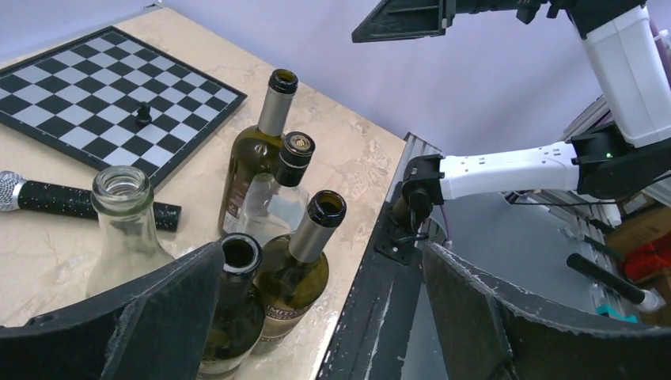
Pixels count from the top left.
(1) Sideways move to line up with the dark labelled bottle located at 236,328, please. Round it. Answer in a sentence.
Solution: In the left-right direction, the dark labelled bottle located at 236,328 is displaced from the claw by 7 cm left.
(2) You're trying to reach the wine bottle located at 292,275. Move left or right? Answer in a sentence.
Solution: In the photo, the wine bottle located at 292,275 is found to the left of the gripper.
